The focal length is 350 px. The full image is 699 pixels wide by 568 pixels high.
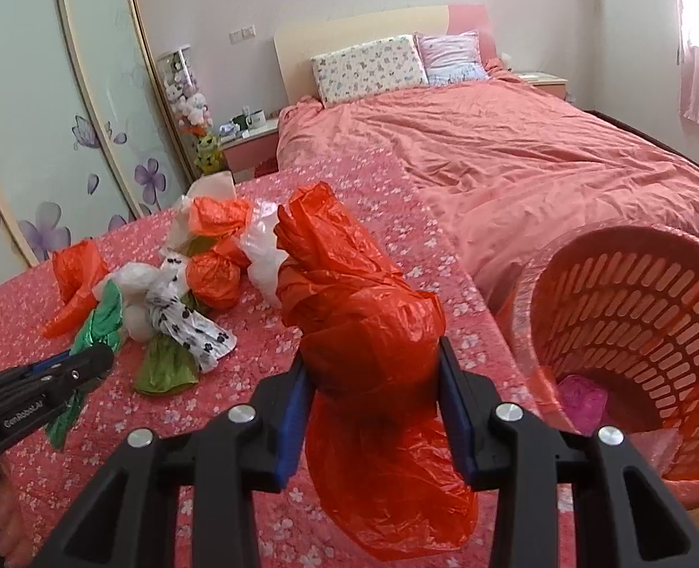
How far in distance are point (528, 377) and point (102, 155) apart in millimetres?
1947

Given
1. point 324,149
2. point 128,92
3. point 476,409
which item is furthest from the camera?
point 128,92

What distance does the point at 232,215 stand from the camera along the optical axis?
0.334 m

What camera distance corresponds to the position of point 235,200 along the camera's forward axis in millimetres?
359

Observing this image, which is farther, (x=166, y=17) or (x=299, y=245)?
(x=166, y=17)

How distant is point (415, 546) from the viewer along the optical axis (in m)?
0.090

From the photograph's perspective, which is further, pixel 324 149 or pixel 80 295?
pixel 324 149

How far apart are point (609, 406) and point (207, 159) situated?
8.024ft

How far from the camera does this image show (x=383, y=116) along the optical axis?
1533 mm

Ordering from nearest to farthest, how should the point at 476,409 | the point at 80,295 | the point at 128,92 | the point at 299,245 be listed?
the point at 476,409, the point at 299,245, the point at 80,295, the point at 128,92

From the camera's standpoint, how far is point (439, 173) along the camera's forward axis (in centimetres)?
95.3

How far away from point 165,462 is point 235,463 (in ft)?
0.066

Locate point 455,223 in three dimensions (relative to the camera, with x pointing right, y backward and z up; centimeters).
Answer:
(22.5, -71.3, 12.7)

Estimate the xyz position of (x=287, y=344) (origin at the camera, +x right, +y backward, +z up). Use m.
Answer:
(-0.046, -0.251, -0.044)

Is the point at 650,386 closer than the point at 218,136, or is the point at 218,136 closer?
the point at 650,386

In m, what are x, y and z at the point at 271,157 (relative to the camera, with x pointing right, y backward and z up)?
(-0.486, -2.014, 0.767)

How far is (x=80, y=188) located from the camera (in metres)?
1.203

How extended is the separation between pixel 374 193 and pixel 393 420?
324 millimetres

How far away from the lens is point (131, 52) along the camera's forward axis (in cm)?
156.1

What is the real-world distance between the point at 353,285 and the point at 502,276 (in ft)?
1.894

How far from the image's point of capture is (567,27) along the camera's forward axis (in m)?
1.838

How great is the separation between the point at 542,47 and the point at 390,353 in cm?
302.3

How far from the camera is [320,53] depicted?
1.884m
